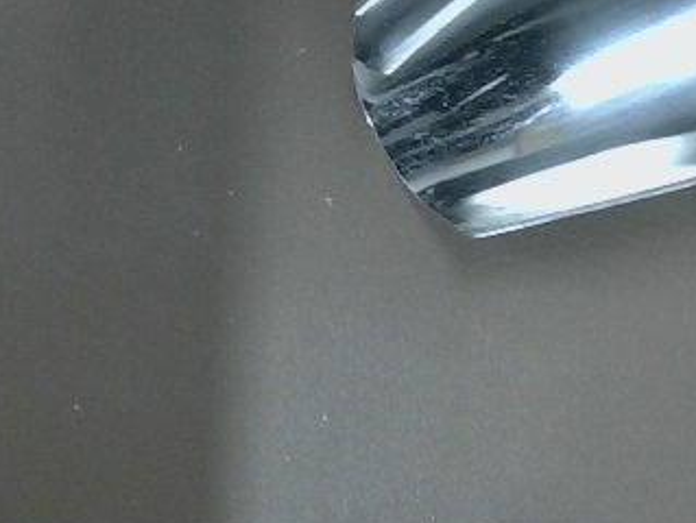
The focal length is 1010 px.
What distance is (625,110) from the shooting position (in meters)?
0.256

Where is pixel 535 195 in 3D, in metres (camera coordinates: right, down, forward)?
(0.050, -0.017, 0.265)

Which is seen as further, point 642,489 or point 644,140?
point 642,489

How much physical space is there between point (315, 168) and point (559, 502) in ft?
0.394

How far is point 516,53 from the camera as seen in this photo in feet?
0.843

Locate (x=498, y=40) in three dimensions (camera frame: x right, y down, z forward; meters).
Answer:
(0.039, -0.058, 0.257)

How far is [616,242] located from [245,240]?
0.344 ft

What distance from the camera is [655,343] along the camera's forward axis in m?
0.286

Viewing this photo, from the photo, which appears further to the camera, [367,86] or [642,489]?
[642,489]

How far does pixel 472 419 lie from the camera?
0.294m

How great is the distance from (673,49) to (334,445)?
5.76 inches

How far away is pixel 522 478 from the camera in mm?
296

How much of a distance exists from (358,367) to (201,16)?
0.108m

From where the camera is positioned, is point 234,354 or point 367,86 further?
point 234,354

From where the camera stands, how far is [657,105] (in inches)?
10.00

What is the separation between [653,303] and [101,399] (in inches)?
6.26

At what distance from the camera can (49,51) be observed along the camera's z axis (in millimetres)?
283

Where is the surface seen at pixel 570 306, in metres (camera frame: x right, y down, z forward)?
(0.063, 0.013, 0.286)

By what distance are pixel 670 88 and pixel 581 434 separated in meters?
0.105

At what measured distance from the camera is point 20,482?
30.7 cm

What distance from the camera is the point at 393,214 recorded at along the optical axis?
285 millimetres
